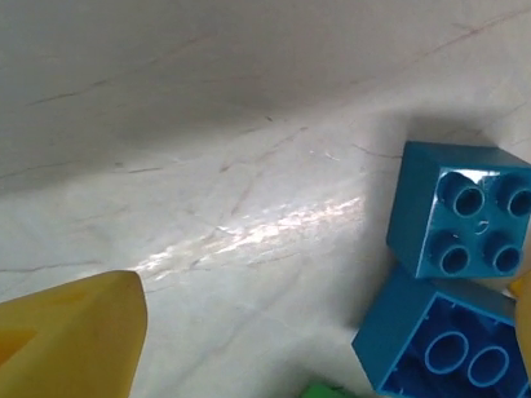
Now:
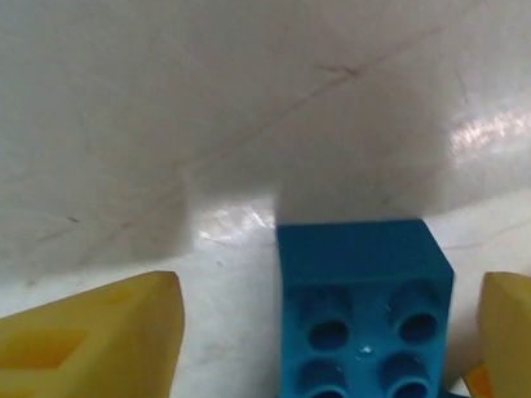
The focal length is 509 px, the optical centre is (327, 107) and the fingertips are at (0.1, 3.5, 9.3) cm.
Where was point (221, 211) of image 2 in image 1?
[371, 123]
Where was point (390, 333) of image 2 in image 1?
[502, 209]
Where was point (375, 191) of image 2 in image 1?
[472, 122]
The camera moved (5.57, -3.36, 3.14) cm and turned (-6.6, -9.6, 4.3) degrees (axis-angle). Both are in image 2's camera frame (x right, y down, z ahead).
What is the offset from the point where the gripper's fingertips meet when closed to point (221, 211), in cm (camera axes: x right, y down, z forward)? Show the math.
Same point in image 1: (371, 123)
Lens distortion: small
With the camera's turn undone = (371, 123) rotated by (6.6, 9.6, -4.3) degrees = (458, 57)
Parallax in x = 458 - 221 = 237 px
Pixels from centre = 458 - 327 = 131 px
Depth = (focal length × move right - pixels from centre × move ahead) / parallax = (509 × 5.57 - 131 × 3.14) / 237 = (2835.13 - 411.34) / 237 = 2423.79 / 237 = 10.2 cm
Right of the camera = (x - centre x) × depth / focal length = (221 - 327) × 10.2 / 509 = -2.1 cm
Down from the camera = (y - centre y) × depth / focal length = (211 - 107) × 10.2 / 509 = 2.1 cm
Offset = (right, down, depth) - fingertips = (-2.1, 2.1, 10.2) - (0.1, 3.5, 9.3) = (-2.2, -1.4, 0.9) cm
Between the fingers? no
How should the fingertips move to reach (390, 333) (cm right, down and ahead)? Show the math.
Same point in image 1: (502, 209)
Lens distortion: small
With the camera's turn undone = (502, 209) rotated by (6.6, 9.6, -4.3) degrees = (606, 137)
Parallax in x = 606 - 390 = 216 px
Pixels from centre = 606 - 327 = 279 px
Depth = (focal length × move right - pixels from centre × move ahead) / parallax = (509 × 5.57 - 279 × 3.14) / 216 = (2835.13 - 876.06) / 216 = 1959.07 / 216 = 9.1 cm
Right of the camera = (x - centre x) × depth / focal length = (390 - 327) × 9.1 / 509 = 1.1 cm
Down from the camera = (y - centre y) × depth / focal length = (333 - 107) × 9.1 / 509 = 4.0 cm
Offset = (right, down, depth) - fingertips = (1.1, 4.0, 9.1) - (0.1, 3.5, 9.3) = (1.0, 0.5, -0.2) cm
Between the fingers? yes
